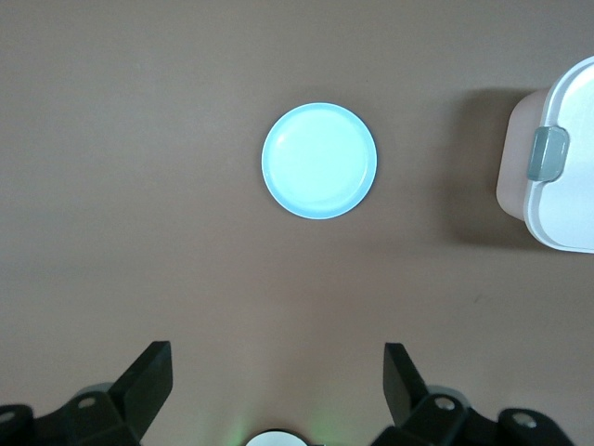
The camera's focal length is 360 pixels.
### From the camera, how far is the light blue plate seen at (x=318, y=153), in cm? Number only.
58.7

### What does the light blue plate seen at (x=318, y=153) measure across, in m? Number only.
0.185

